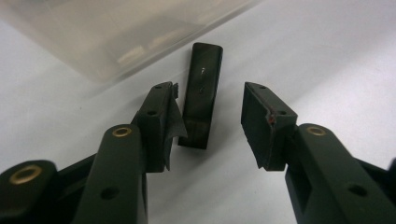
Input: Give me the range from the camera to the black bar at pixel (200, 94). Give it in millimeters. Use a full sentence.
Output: The estimated depth of the black bar at pixel (200, 94) from the camera is 107 mm.
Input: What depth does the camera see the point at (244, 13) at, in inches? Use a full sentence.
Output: In this image, the depth of the point at (244, 13) is roughly 5.4 in.
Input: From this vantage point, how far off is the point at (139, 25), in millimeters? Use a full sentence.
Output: Along the camera's viewing axis, the point at (139, 25) is 130 mm out.
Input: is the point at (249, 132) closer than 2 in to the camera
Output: no
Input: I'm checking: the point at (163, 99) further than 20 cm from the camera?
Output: no
